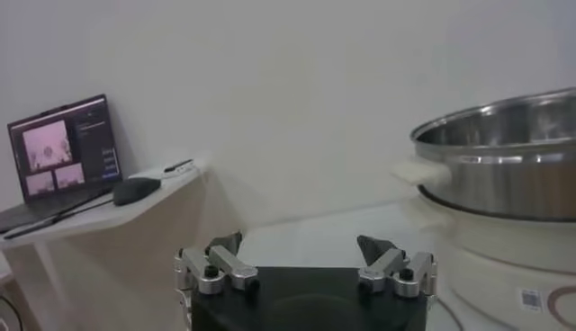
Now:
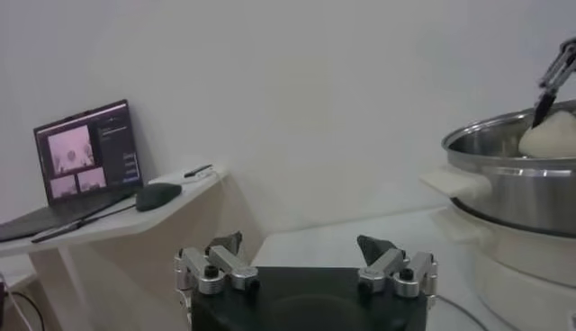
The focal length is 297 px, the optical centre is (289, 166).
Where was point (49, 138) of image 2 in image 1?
[24, 133]
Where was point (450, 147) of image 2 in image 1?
[418, 138]
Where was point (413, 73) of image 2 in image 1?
[389, 68]
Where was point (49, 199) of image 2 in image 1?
[25, 195]
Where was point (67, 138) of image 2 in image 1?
[43, 134]
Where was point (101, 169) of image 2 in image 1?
[79, 165]
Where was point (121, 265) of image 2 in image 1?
[101, 262]
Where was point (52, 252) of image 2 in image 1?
[28, 248]
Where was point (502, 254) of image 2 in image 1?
[462, 239]
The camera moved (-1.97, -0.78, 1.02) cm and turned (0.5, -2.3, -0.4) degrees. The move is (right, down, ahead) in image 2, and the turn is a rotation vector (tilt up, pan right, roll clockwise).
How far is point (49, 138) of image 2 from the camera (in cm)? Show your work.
Match in image 1: (24, 133)
Lens distortion: small
Corrected for the turn = (24, 133) rotated by (-0.5, 2.3, 0.4) degrees = (45, 135)
Disparity in x = 45 - 49 = -4 px, too small to triangulate
Depth by eye ≈ 89.8 cm
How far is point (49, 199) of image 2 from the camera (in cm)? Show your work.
Match in image 1: (25, 195)
Lens distortion: small
Corrected for the turn = (25, 195) rotated by (-0.5, 2.3, 0.4) degrees = (45, 195)
Disparity in x = 45 - 49 = -4 px, too small to triangulate
Depth by eye ≈ 91.6 cm
